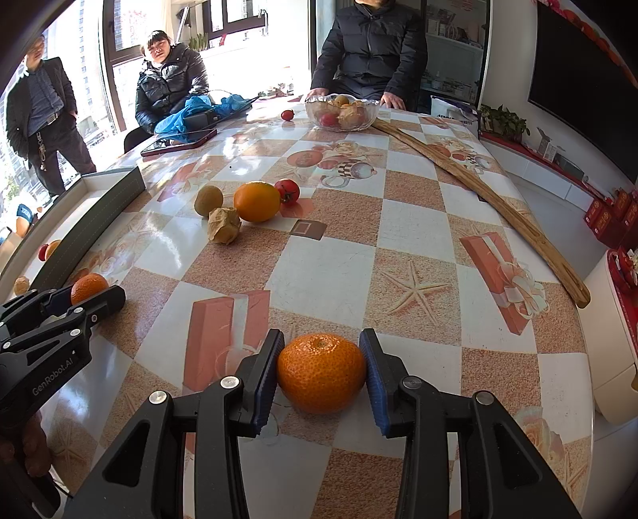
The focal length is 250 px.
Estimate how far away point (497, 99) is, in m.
1.180
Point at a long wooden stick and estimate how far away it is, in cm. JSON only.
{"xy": [478, 187], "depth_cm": 21.7}
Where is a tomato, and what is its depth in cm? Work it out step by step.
Location: (287, 191)
Opposite edges: (283, 178), (294, 203)
Span in pixels = √((294 − 283)² + (203 − 178)²) = 27 px
True span ≈ 2.3 cm
Depth = focal length × true span ÷ span in pixels = 250 × 2.3 ÷ 27 = 21.3 cm
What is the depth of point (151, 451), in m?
0.039
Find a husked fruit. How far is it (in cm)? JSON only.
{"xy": [223, 225], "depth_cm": 15.8}
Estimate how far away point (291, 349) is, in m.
0.096
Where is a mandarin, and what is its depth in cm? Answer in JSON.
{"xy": [321, 372], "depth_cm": 8.5}
